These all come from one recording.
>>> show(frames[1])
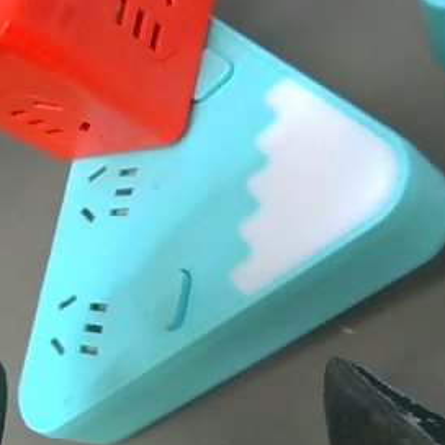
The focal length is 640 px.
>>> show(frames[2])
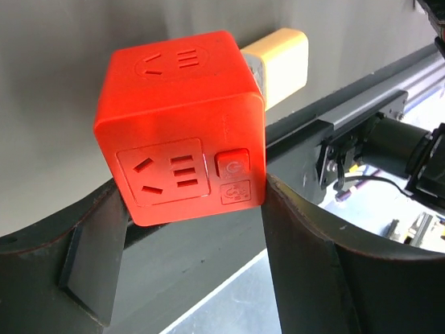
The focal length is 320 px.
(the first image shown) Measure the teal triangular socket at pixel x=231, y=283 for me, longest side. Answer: about 12.6 cm
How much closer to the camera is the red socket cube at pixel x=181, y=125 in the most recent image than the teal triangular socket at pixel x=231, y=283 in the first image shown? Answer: 5.0 cm
